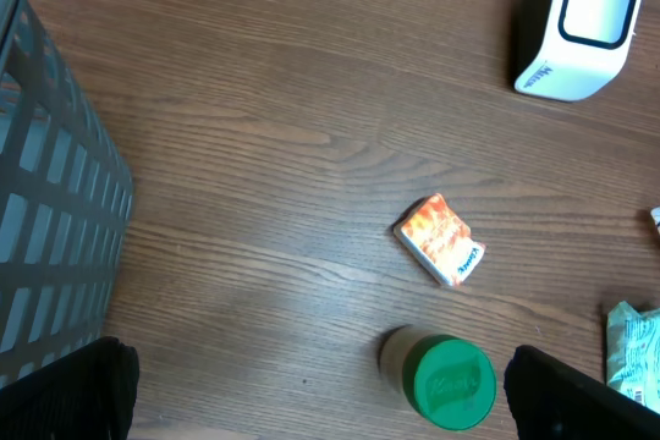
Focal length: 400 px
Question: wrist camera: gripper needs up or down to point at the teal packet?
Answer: down

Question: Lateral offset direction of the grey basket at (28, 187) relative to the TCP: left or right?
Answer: left

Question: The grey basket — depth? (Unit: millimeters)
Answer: roughly 158 mm

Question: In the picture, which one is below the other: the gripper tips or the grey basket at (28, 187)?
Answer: the gripper tips

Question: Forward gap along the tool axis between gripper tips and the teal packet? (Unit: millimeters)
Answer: roughly 212 mm

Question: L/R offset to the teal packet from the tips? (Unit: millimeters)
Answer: 321 mm right

